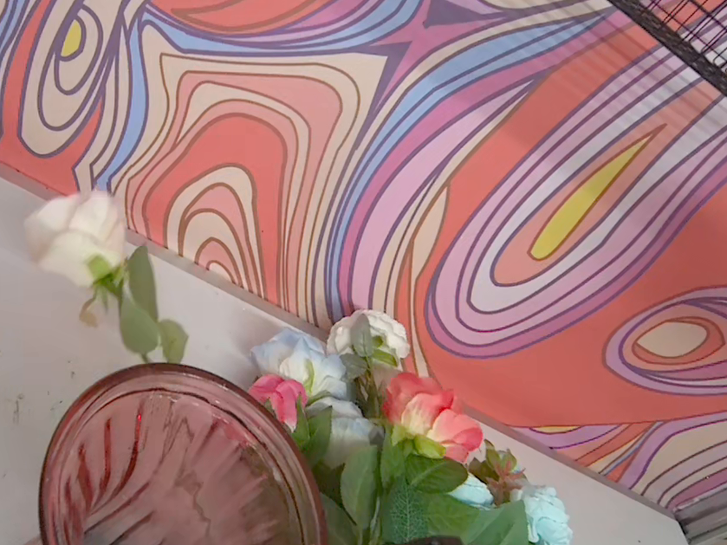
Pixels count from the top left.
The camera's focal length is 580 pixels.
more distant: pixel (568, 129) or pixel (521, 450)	pixel (521, 450)
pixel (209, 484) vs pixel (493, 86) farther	pixel (493, 86)
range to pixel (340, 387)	526 mm
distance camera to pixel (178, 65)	489 mm
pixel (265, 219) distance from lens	587 mm
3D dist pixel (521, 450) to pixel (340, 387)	311 mm
